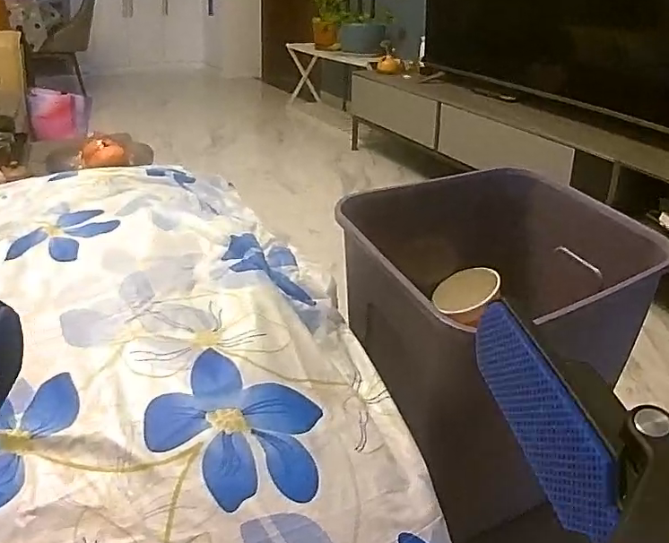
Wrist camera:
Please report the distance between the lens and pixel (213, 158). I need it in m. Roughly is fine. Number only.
2.5
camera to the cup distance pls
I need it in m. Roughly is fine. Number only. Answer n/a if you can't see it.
0.5
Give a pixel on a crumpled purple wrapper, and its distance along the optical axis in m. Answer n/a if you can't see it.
n/a
